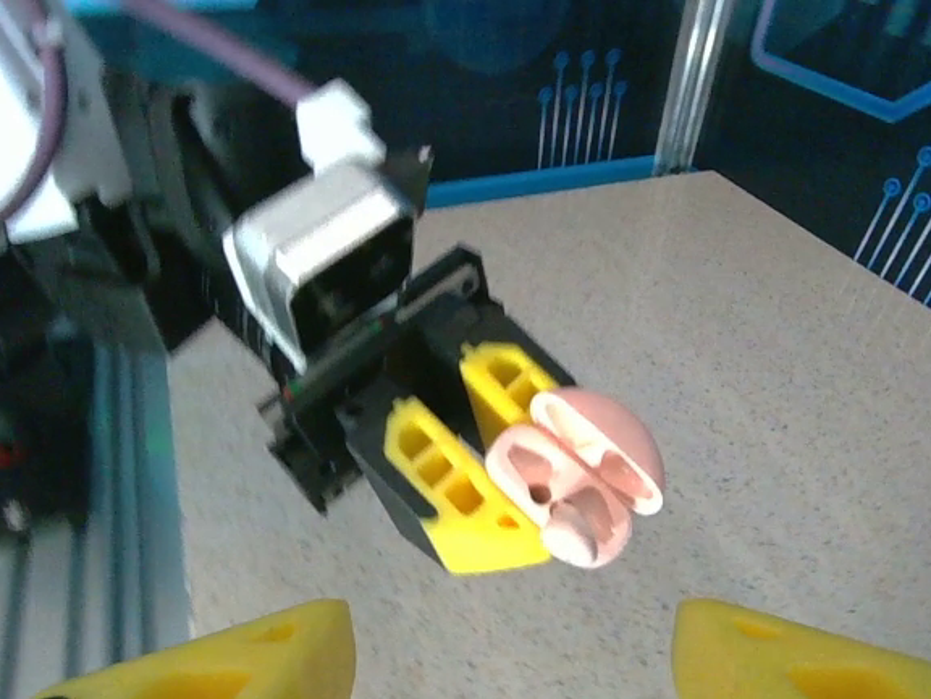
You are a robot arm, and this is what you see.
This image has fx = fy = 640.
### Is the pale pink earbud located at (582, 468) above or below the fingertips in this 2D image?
In the 2D image, the pale pink earbud located at (582, 468) is above the fingertips.

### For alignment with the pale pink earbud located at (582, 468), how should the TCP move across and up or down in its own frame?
Shift 21 mm right and 29 mm down.

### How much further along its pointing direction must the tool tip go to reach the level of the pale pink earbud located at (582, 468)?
The pale pink earbud located at (582, 468): 89 mm.

